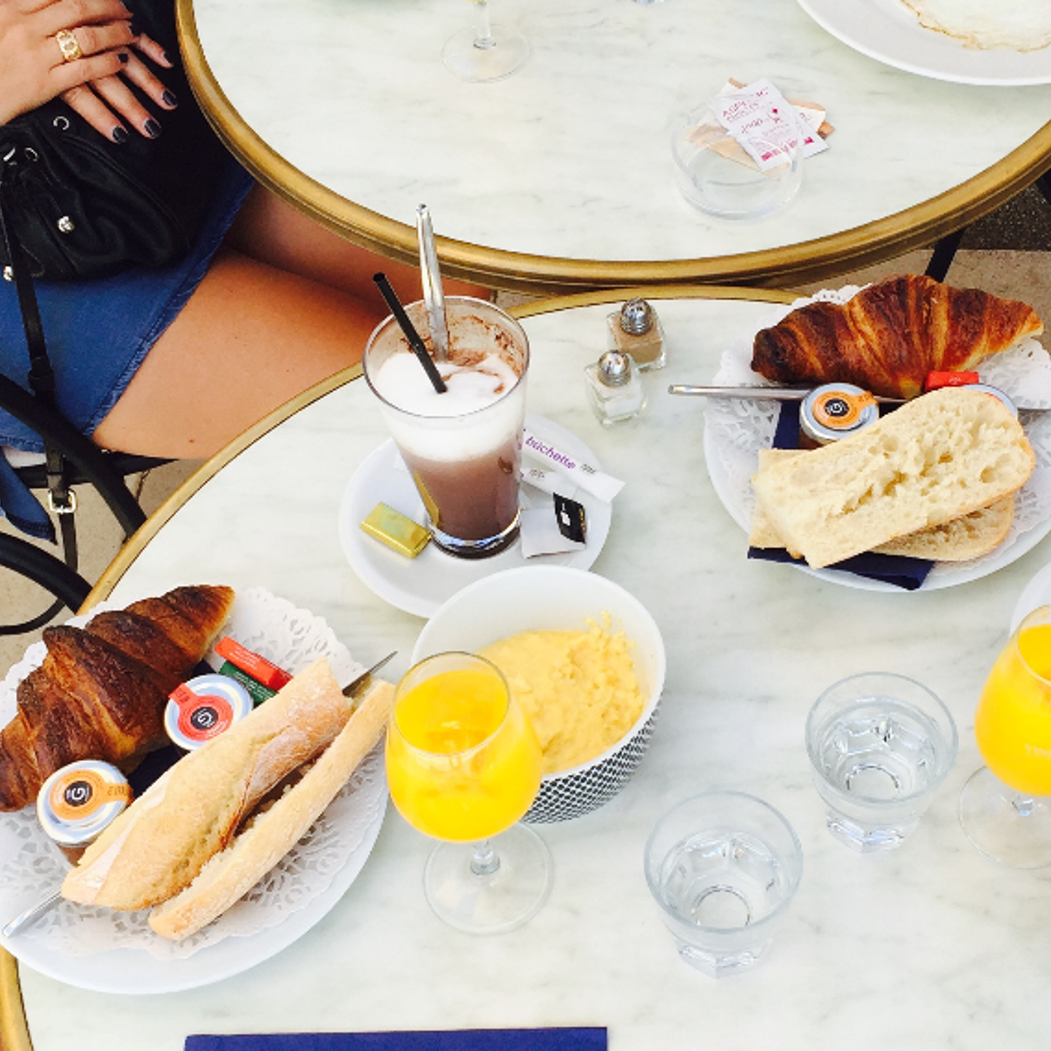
Prompt: Does the knife at (800, 393) appear deeper in the image than the doily under croissant at (98, 929)? Reply YES or NO.
Response: YES

Prompt: Pick the nearer of the baguette sandwich at (208, 796) and the croissant at (892, 337).
Response: the baguette sandwich

Prompt: As seen in the photo, which lies farther from the camera: point (628, 533) or point (95, 937)?
Response: point (628, 533)

Prompt: Range to point (1009, 533)?
Response: 843 millimeters

Prompt: What distance is point (691, 174) from the camera at?
Response: 1002 millimeters

